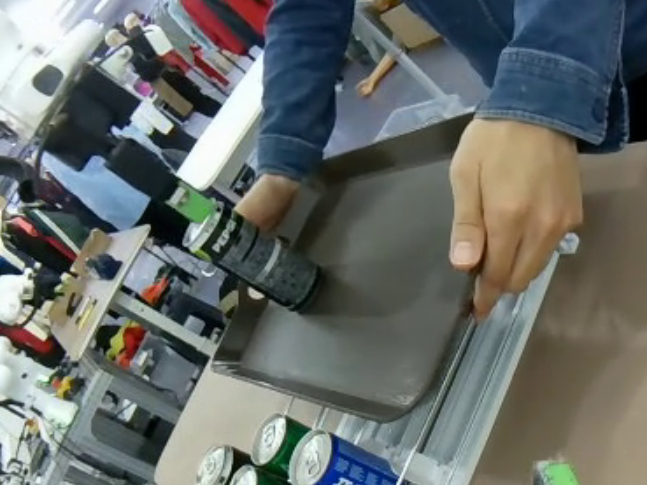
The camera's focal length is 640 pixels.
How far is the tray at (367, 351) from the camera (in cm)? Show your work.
True size: about 30.5 cm
Edges: (303, 398), (469, 117)
Size in pixels = sqrt((469 - 303)^2 + (398 - 117)^2) = 326 px
Depth = focal length * true size / size in pixels = 640 * 30.5 / 326 = 59.9 cm
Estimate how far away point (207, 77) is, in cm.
416.5
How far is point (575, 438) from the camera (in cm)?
49.6
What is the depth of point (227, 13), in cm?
375.3
